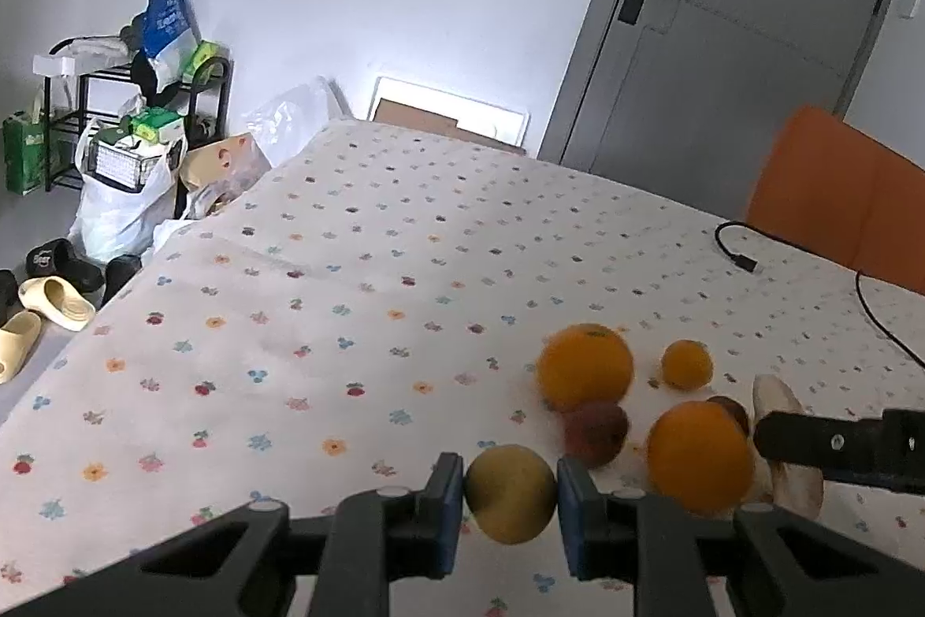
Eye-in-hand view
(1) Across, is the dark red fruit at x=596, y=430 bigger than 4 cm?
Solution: no
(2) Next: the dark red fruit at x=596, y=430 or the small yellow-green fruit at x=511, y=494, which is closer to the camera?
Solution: the small yellow-green fruit
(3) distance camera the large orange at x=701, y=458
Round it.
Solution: 20 cm
